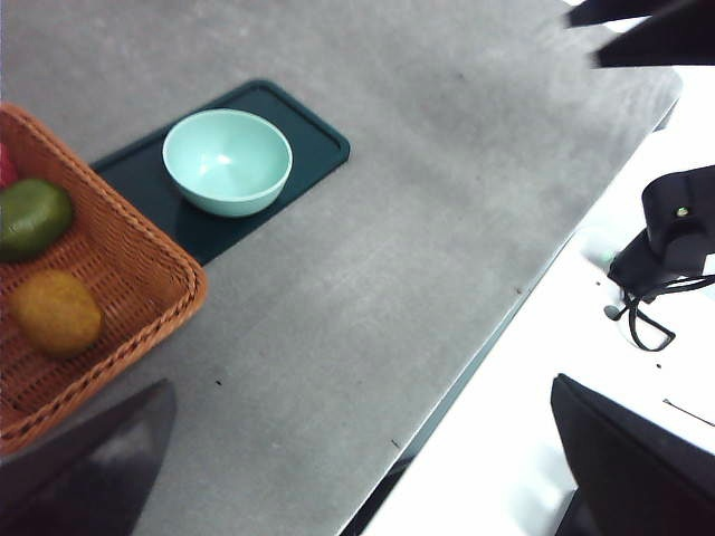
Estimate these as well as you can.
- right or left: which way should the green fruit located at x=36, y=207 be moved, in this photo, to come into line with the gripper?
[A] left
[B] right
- [B] right
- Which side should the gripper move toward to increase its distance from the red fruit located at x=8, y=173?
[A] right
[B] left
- [A] right
